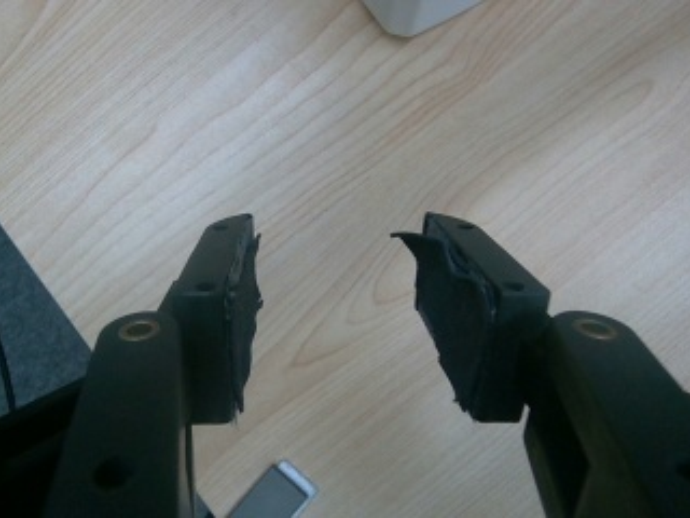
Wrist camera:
**Question:** I need to know if the surface at (x=16, y=72) is closer than 0.17 metres to the camera.
**Answer:** no

**Question:** Which would the camera see as farther away: the surface at (x=428, y=283) or the surface at (x=384, y=363)? Reply in plain English.
**Answer:** The surface at (x=384, y=363) is further.

**Question:** Give the depth of the surface at (x=555, y=329) relative to the camera. Reply in plain English.
**Answer:** I'd estimate 0.078 metres.

**Question:** Estimate, in the real 3D scene, the distance from the surface at (x=16, y=72) to the surface at (x=121, y=121). Reply in plain English.
**Answer:** About 0.062 metres apart.

**Question:** Which of the surface at (x=298, y=117) and the surface at (x=160, y=344) is at the greater distance from the camera? Reply in plain English.
**Answer:** That's the surface at (x=298, y=117).

**Question:** How far from the camera would you say the surface at (x=121, y=121) is? Reply in plain English.
**Answer:** Roughly 0.217 metres from the viewpoint.

**Question:** how far between the surface at (x=298, y=117) and the surface at (x=384, y=363)
Reply in plain English.
**Answer:** It's about 0.120 metres.

